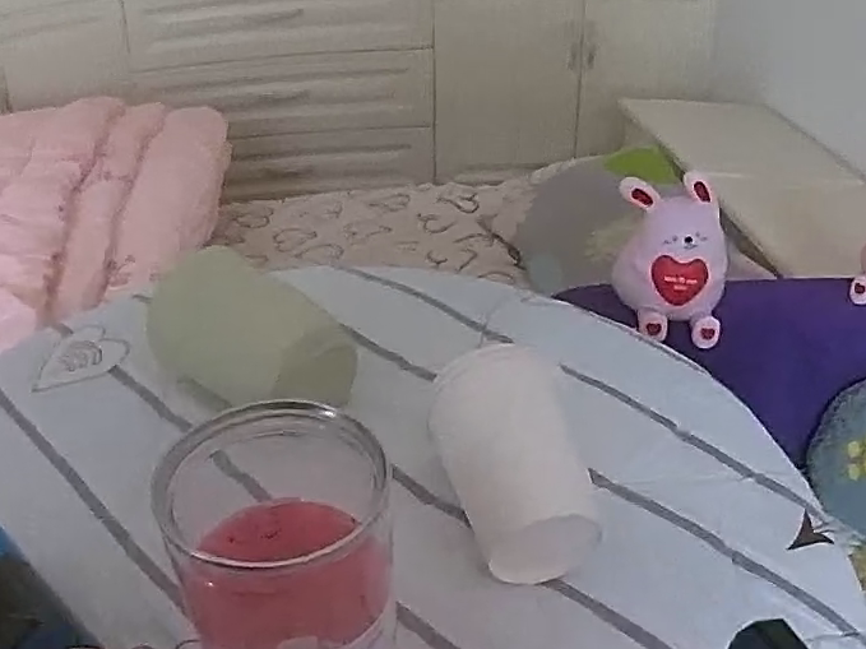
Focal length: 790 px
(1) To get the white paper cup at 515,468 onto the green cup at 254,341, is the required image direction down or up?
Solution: Up
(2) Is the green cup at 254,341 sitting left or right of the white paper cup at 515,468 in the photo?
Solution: Left
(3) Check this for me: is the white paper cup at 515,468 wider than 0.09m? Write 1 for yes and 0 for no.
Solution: 0
